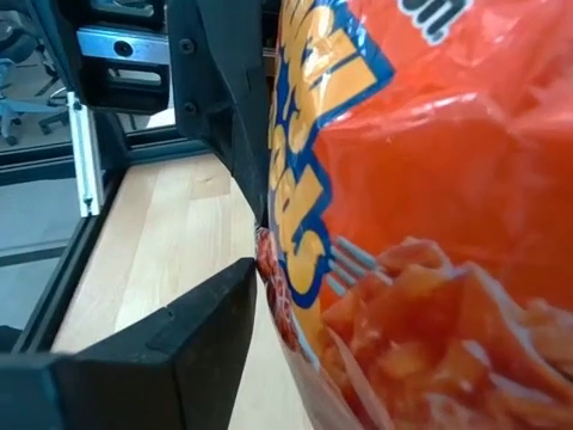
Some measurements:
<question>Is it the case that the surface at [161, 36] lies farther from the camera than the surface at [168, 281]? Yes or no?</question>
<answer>No</answer>
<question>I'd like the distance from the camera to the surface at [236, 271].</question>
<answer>3.8 in</answer>
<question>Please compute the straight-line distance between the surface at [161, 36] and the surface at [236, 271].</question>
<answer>3.8 in</answer>
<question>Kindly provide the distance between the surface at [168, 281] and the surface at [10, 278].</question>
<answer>55.7 in</answer>
